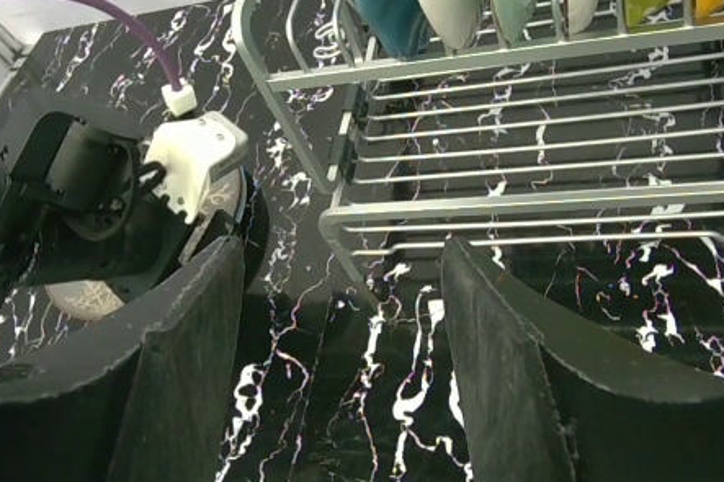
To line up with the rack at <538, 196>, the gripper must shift right.
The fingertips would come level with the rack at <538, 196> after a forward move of 17.9 cm.
